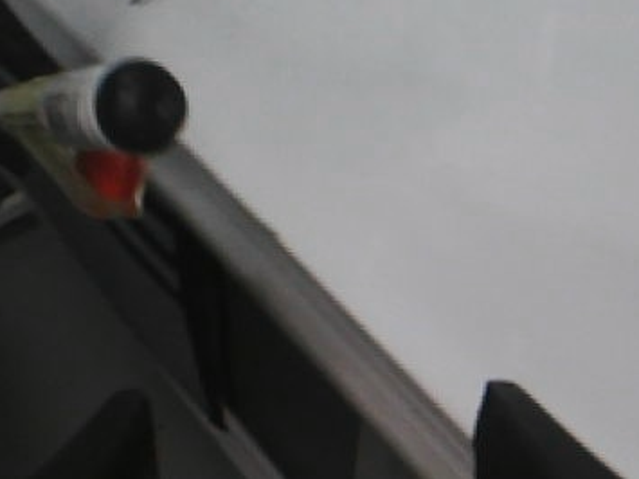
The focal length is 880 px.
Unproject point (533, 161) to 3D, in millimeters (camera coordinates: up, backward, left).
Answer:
(22, -250, -61)

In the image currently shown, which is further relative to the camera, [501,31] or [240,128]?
[240,128]

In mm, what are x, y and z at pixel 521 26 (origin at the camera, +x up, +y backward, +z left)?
(62, -253, -58)

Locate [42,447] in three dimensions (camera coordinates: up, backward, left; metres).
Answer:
(-0.266, -1.148, 0.356)

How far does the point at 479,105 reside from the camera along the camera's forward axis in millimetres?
259

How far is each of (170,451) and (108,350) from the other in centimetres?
17.4

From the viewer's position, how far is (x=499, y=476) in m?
0.10

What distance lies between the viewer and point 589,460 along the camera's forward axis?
9.4 centimetres

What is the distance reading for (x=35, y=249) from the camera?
1319 mm

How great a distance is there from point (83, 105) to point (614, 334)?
6.02 inches

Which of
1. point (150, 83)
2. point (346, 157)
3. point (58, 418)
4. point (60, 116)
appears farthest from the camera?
point (58, 418)

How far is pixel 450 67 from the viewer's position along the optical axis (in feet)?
0.87

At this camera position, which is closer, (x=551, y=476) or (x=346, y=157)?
(x=551, y=476)

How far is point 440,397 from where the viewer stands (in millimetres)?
259

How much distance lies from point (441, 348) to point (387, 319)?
19 millimetres

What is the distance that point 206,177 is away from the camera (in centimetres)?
30.1

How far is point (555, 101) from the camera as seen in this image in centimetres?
24.6

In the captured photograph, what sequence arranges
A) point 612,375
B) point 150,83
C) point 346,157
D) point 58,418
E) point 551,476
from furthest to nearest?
point 58,418
point 346,157
point 612,375
point 150,83
point 551,476

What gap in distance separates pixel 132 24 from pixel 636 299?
20.4 centimetres

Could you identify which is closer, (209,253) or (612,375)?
(612,375)

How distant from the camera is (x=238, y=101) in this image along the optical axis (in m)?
0.30

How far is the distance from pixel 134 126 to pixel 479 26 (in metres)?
0.14

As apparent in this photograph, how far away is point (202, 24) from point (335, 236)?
9.4 centimetres
